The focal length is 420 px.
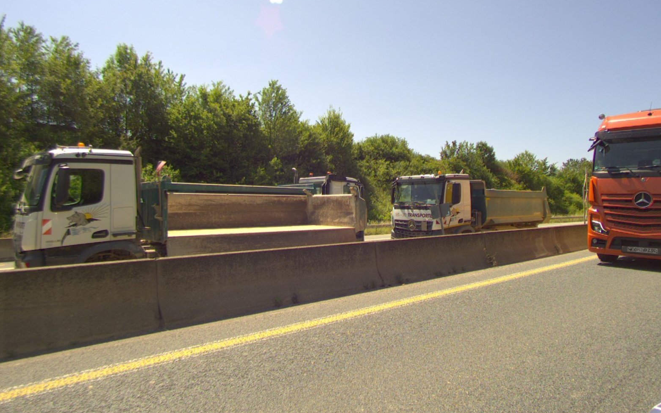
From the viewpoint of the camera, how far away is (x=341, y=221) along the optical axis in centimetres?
1362

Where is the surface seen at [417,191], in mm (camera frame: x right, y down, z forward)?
(3375, -552, 16320)

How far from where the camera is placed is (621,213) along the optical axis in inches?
398

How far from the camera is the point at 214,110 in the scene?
39339mm

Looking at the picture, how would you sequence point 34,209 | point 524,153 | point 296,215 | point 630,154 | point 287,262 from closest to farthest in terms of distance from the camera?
1. point 287,262
2. point 34,209
3. point 630,154
4. point 296,215
5. point 524,153

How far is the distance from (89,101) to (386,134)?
38.3 meters

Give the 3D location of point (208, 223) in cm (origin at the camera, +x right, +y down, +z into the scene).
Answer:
(-361, 48, 1249)

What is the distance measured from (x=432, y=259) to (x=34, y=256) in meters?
7.76

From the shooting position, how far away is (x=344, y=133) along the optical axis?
4317cm

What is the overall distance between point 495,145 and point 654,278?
62716mm

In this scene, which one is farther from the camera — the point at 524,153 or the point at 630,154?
the point at 524,153

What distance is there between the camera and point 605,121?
10641 millimetres

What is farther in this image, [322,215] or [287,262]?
[322,215]

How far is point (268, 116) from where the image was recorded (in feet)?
123

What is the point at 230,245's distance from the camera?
10233 mm

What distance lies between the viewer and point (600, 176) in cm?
1052

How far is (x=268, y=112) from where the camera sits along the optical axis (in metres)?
37.5

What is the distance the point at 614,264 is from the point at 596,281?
289cm

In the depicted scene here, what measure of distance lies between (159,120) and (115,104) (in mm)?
3182

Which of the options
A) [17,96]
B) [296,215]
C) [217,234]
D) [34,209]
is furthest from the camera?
[17,96]

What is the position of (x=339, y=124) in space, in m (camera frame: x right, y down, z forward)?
(0.92, -8.19, 43.31)

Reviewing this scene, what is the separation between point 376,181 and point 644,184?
37744 mm

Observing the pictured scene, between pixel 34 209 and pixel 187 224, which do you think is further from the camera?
pixel 187 224
